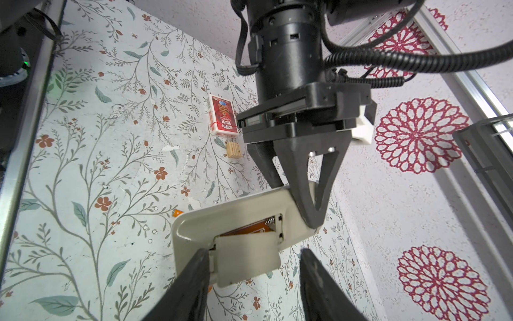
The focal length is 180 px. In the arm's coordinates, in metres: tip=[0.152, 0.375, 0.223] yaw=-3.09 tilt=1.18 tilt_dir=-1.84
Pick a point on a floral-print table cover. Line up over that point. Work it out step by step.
Floral-print table cover: pixel (129, 159)
Where the gripper would land: (227, 263)
Gap right in the image ~ -0.073 m
Gap up in the image ~ 0.133 m
Image right, in the arm's axes = (cos(yaw), sin(yaw)) = (cos(-3.09), sin(-3.09)) = (-0.999, -0.052)
Image up, in the arm's axes = (-sin(yaw), cos(yaw)) = (0.052, -0.999)
Move = gap right * image right + gap up * image up = -0.073 * (-0.999, -0.052) + 0.133 * (0.052, -0.999) = (0.080, -0.129) m
Goal = tip + move = (0.152, 0.375) + (0.080, -0.129) = (0.232, 0.246) m
Distance to move = sqrt(0.080**2 + (-0.129)**2) = 0.152 m
Lined up already (within 0.02 m)? 0.152 >= 0.02, so no
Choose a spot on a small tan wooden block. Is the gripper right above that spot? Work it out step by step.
Small tan wooden block: pixel (234, 153)
Where the gripper would land: (227, 263)
Gap right in the image ~ 0.096 m
Gap up in the image ~ 0.212 m
Image right, in the arm's axes = (cos(yaw), sin(yaw)) = (cos(-3.09), sin(-3.09)) = (-0.999, -0.052)
Image up, in the arm's axes = (-sin(yaw), cos(yaw)) = (0.052, -0.999)
Move = gap right * image right + gap up * image up = 0.096 * (-0.999, -0.052) + 0.212 * (0.052, -0.999) = (-0.085, -0.217) m
Goal = tip + move = (0.152, 0.375) + (-0.085, -0.217) = (0.067, 0.158) m
Distance to move = sqrt((-0.085)**2 + (-0.217)**2) = 0.233 m
Lined up (within 0.02 m)? 0.233 >= 0.02, so no
